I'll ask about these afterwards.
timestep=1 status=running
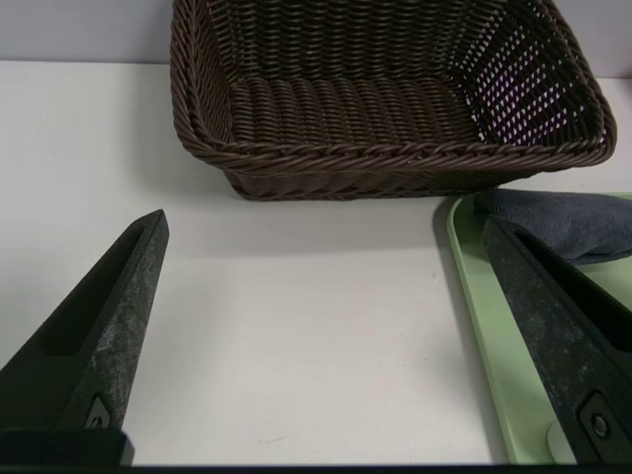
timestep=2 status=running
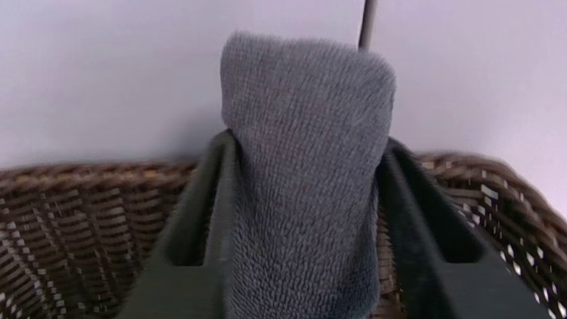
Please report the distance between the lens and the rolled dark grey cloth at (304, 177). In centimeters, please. Around 11.3 centimetres.
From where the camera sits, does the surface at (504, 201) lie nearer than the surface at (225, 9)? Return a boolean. False
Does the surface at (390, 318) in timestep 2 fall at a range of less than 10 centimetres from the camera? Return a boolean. False
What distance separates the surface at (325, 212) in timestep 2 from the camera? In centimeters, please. Around 11.5 centimetres.
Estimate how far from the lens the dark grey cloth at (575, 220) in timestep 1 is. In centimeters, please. Somewhere near 32.1 centimetres.
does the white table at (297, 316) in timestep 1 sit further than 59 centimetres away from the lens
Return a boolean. False
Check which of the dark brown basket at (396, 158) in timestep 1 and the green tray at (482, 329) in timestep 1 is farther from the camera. I'd go with the green tray.
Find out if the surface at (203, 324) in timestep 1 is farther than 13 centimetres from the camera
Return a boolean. True
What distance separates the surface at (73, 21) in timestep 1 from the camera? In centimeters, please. 35.9 centimetres or so.
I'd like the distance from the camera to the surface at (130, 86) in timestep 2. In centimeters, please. About 17.9 centimetres.
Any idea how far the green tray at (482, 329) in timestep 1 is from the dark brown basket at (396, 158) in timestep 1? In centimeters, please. ~14.2 centimetres
